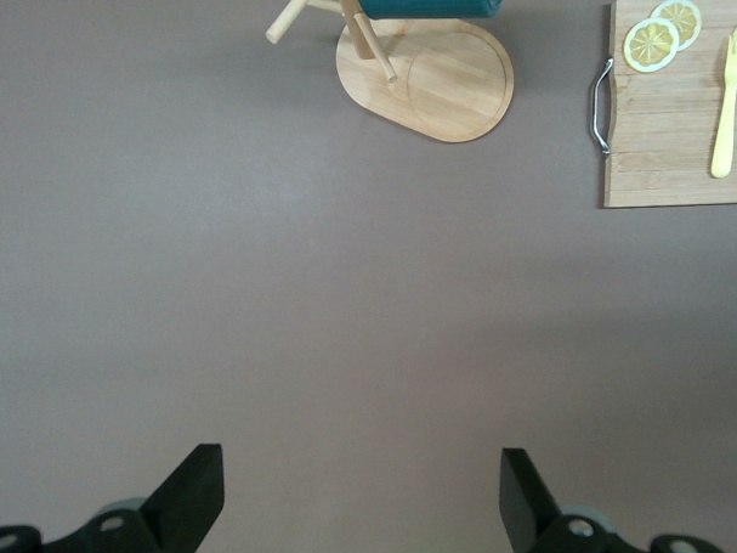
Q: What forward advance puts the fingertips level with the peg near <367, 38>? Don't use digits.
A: thirty centimetres
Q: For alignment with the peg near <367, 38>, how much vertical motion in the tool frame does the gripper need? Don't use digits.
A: up twenty-eight centimetres
